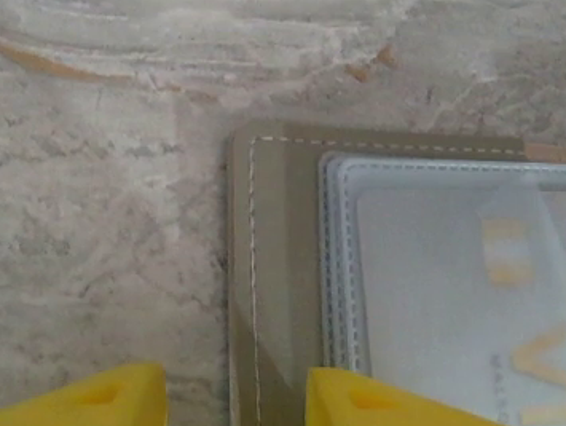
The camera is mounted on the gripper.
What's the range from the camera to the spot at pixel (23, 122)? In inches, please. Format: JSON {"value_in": 3.7}
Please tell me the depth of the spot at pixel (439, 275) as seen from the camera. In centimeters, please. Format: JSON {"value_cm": 10.7}
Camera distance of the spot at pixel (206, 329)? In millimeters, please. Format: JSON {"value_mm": 101}
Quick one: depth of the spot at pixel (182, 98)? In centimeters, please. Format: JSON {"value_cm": 10.6}
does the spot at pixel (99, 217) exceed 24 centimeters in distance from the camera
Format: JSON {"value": false}
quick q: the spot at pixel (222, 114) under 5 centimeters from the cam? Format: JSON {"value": false}
